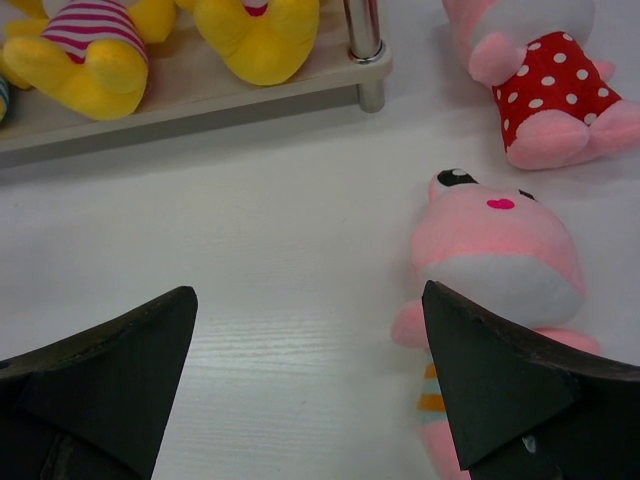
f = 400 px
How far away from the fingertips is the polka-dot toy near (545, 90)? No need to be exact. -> My estimate: 9 inches.
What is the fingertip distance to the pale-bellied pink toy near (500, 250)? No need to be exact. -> Looks like 5 inches.
